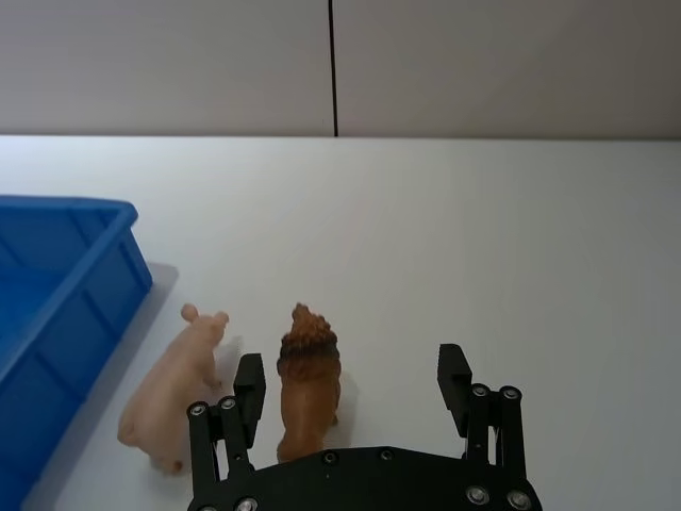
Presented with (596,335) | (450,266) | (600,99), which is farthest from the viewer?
(600,99)

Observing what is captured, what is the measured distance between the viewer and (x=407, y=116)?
499 millimetres

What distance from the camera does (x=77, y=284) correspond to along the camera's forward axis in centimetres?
24.5

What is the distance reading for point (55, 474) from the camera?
23.3 centimetres

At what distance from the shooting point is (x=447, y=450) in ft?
0.775

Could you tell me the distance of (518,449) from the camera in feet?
0.431

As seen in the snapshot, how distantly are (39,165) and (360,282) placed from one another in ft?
1.380

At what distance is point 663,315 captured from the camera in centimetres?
30.0

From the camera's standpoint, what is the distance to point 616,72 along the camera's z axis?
444 mm

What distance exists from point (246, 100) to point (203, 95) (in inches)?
2.04

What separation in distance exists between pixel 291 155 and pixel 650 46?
1.282 ft

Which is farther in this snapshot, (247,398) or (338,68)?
(338,68)

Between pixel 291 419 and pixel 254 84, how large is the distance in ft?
1.336

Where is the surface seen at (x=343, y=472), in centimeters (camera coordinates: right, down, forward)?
(0.1, 5.5, 10.7)

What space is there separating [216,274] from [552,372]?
10.26 inches

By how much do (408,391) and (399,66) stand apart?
13.97 inches

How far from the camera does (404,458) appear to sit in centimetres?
11.0

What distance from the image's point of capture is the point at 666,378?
10.37 inches

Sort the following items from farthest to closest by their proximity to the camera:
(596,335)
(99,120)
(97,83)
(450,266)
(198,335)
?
(99,120) → (97,83) → (450,266) → (596,335) → (198,335)

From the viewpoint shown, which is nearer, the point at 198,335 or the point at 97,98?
the point at 198,335

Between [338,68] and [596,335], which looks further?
[338,68]

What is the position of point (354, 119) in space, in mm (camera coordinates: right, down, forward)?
(20, -165, 507)

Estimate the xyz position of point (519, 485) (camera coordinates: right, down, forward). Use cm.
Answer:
(4.4, 5.6, 10.1)
